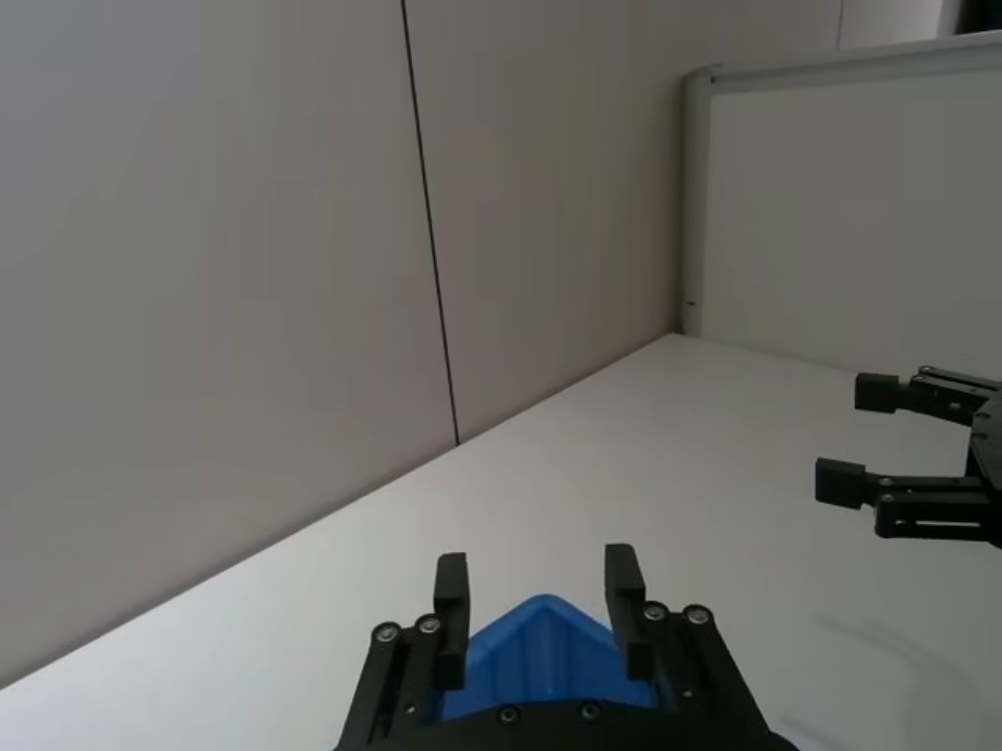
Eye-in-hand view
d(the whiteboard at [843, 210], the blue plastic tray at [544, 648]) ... 63 cm
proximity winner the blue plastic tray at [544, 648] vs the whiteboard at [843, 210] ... the blue plastic tray
